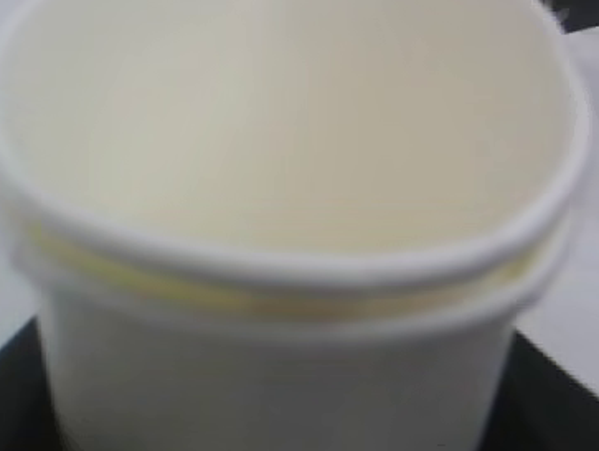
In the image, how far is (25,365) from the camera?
0.092 meters

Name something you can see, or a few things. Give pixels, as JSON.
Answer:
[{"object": "paper cup", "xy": [287, 266]}]

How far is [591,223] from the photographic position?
11.39 inches

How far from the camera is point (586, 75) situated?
368 mm

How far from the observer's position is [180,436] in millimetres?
79
